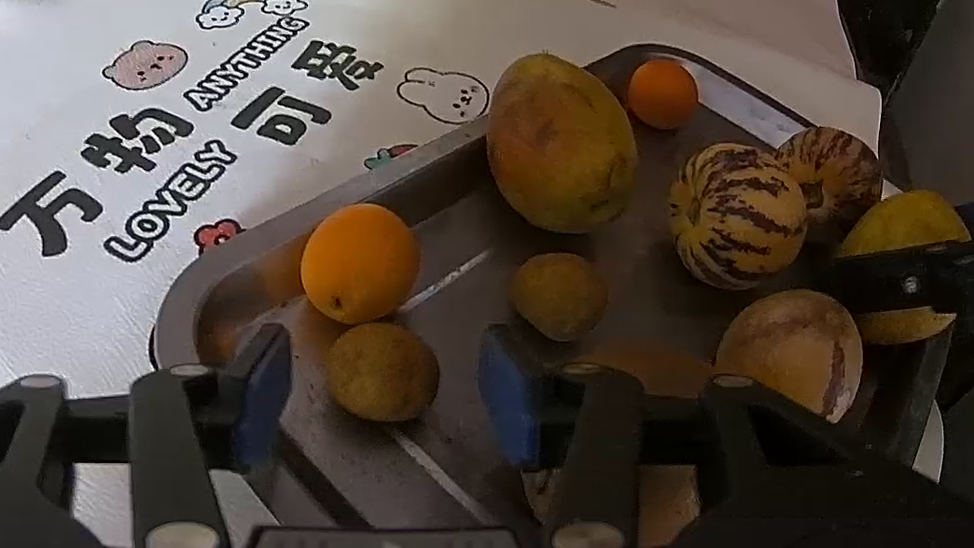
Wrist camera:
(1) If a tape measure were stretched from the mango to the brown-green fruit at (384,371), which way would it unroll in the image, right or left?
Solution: left
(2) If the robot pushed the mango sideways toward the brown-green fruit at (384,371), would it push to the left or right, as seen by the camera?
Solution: left
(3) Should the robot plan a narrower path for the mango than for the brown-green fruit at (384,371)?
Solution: no
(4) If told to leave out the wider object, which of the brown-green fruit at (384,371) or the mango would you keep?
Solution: the brown-green fruit
